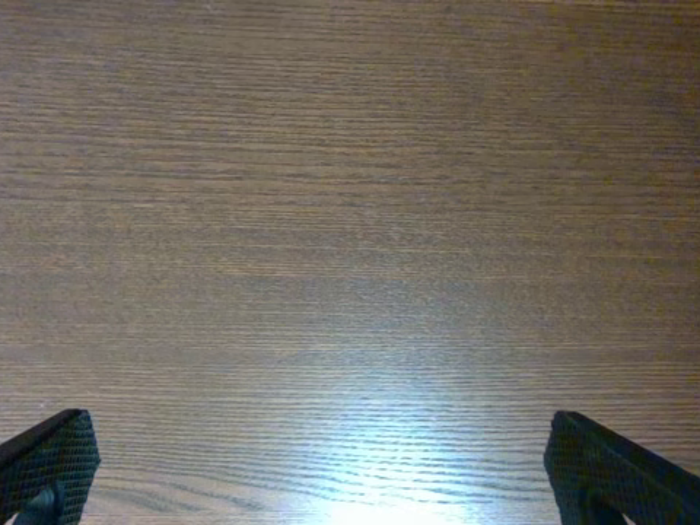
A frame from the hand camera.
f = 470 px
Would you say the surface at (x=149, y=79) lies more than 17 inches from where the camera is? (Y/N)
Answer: N
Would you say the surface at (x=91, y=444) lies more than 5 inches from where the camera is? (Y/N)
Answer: N
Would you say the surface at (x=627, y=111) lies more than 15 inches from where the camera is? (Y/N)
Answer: N
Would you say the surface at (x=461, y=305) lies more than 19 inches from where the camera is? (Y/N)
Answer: N
